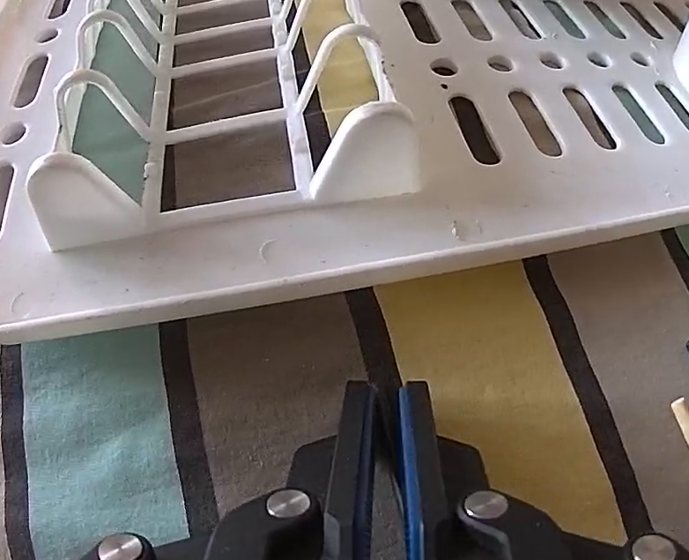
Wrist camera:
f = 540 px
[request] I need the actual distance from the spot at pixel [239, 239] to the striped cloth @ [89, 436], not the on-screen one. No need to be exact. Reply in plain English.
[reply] distance from the spot at pixel [239, 239] to the striped cloth @ [89, 436] is roughly 66 millimetres
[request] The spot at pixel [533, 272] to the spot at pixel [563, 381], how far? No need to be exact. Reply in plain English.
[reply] The Euclidean distance from the spot at pixel [533, 272] to the spot at pixel [563, 381] measures 34 millimetres.
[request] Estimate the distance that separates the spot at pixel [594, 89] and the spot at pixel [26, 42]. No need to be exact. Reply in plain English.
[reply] In the real scene, the spot at pixel [594, 89] and the spot at pixel [26, 42] are separated by 240 millimetres, point to point.
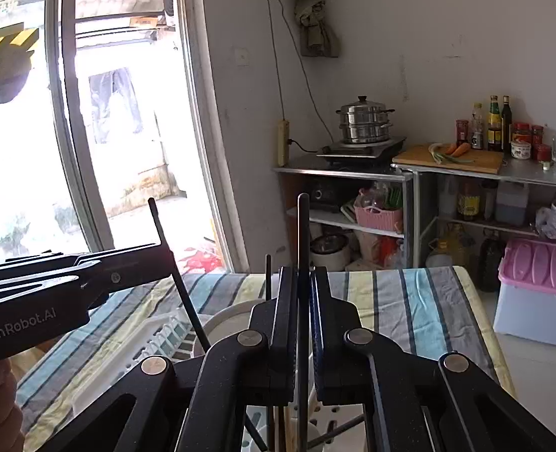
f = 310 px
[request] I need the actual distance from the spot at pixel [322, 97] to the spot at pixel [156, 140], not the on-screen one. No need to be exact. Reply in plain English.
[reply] distance from the spot at pixel [322, 97] to the spot at pixel [156, 140] is roughly 1989 millimetres
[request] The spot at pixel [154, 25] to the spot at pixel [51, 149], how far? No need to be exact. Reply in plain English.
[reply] The Euclidean distance from the spot at pixel [154, 25] to the spot at pixel [51, 149] measures 2393 millimetres.
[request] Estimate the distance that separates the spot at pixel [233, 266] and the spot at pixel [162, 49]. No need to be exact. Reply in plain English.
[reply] In the real scene, the spot at pixel [233, 266] and the spot at pixel [162, 49] are separated by 2556 millimetres, point to point.
